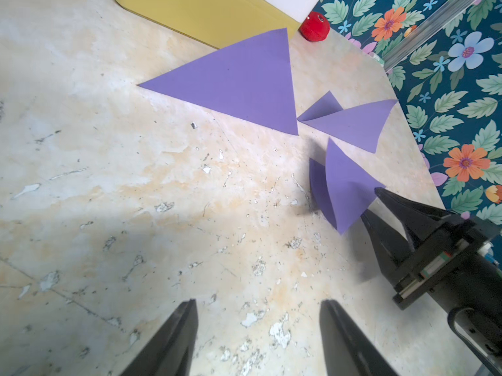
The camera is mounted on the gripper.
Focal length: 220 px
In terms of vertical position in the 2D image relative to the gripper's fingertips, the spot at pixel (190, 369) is further down.
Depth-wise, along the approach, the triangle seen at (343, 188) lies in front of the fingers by 17.7 centimetres.
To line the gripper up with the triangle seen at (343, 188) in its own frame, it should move 9.8 centimetres right and 3.8 centimetres down.
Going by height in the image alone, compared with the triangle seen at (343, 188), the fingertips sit lower.
